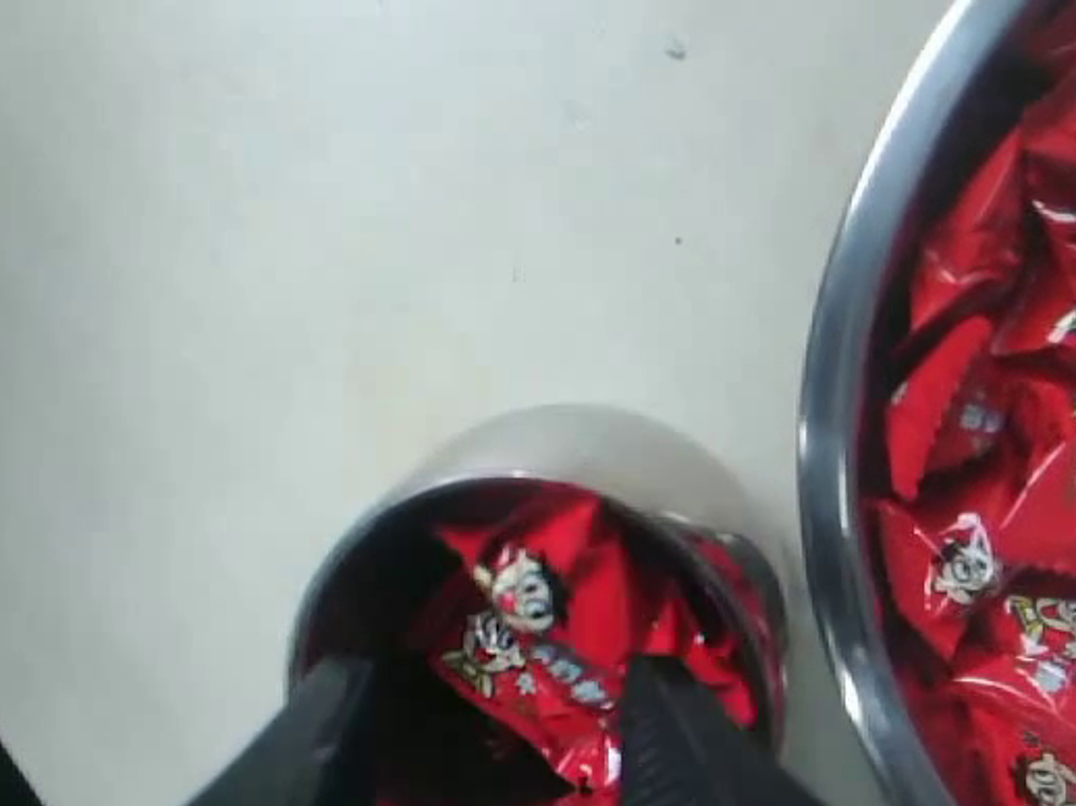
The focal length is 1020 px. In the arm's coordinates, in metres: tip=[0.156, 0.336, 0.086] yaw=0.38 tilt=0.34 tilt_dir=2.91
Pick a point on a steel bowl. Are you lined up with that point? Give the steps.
Steel bowl: at (962, 94)
Where the gripper would land: (543, 660)
Gap right in the image ≈ 0.051 m
Gap up in the image ≈ 0.080 m
Image right, in the arm's axes = (cos(yaw), sin(yaw)) = (cos(0.38), sin(0.38)) = (0.929, 0.371)
Image up, in the arm's axes = (-sin(yaw), cos(yaw)) = (-0.371, 0.929)
Move = gap right × image right + gap up × image up = 0.051 × (0.929, 0.371) + 0.080 × (-0.371, 0.929) = (0.018, 0.093) m
New position = tip + move = (0.156, 0.336) + (0.018, 0.093) = (0.174, 0.429) m
Distance to move = √(0.018² + 0.093²) = 0.095 m
Lined up (within 0.02 m)? 0.095 ≥ 0.02, so no
